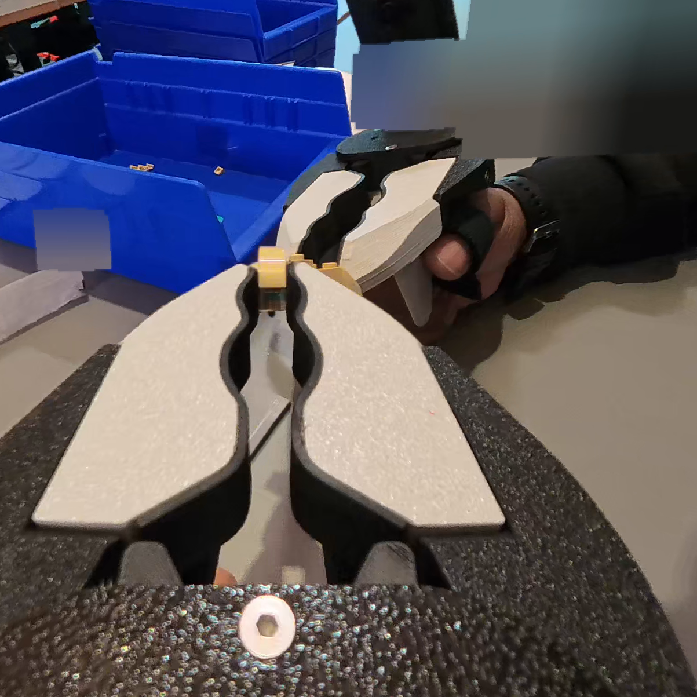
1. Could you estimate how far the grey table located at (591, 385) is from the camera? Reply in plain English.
The grey table located at (591, 385) has a depth from the camera of 29.4 cm.
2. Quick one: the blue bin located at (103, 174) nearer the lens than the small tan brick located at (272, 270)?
No.
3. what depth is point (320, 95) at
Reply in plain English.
The distance from the camera to point (320, 95) is 38.3 cm.
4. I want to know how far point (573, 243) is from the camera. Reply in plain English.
The distance from the camera to point (573, 243) is 32.5 cm.
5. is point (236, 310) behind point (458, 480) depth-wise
Yes.
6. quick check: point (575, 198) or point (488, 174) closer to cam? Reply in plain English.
Comparing how far point (575, 198) and point (488, 174) are from the camera, the nearer is point (488, 174).
